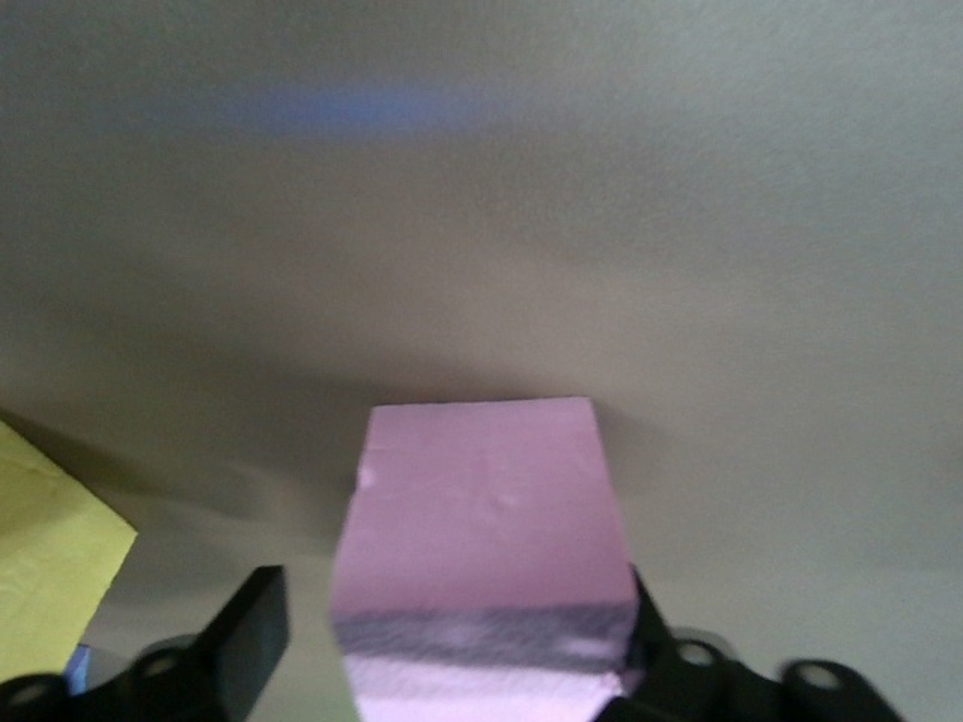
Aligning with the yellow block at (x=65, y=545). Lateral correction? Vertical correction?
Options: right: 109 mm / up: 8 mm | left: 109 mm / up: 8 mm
left: 109 mm / up: 8 mm
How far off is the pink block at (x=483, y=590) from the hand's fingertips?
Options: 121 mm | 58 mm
58 mm
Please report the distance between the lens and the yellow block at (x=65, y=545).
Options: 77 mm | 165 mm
165 mm
